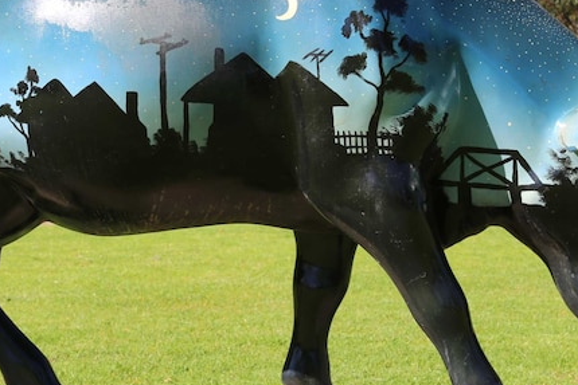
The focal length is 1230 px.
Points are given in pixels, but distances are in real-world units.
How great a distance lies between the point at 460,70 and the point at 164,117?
105 cm

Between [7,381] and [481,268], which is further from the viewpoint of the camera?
[481,268]

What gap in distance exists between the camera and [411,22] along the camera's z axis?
424 cm

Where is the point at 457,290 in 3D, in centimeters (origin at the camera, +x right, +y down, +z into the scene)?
(59, 34, 435)

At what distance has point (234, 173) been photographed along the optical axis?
14.3ft

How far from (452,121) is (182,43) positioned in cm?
98

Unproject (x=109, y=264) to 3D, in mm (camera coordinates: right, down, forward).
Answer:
(-1768, 715, 12084)

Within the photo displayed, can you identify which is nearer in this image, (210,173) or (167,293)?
(210,173)

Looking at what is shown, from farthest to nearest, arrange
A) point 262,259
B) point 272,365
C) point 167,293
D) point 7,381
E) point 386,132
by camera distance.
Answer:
point 262,259
point 167,293
point 272,365
point 7,381
point 386,132

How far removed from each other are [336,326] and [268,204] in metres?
4.40

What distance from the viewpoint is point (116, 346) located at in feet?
26.6

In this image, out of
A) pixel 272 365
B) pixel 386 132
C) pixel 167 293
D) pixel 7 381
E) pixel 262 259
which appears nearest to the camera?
pixel 386 132

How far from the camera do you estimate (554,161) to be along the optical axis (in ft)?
14.2

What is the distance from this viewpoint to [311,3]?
4.24 m

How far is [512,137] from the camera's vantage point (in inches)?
171

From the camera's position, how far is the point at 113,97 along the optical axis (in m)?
4.23

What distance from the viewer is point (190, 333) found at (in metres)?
8.55

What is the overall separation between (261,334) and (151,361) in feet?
3.38

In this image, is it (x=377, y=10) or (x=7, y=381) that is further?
(x=7, y=381)

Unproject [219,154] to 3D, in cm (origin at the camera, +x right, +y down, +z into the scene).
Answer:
(-24, -13, 430)

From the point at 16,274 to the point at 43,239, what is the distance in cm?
306

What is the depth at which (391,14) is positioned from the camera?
13.8 ft

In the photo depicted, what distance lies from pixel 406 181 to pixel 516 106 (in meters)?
0.50
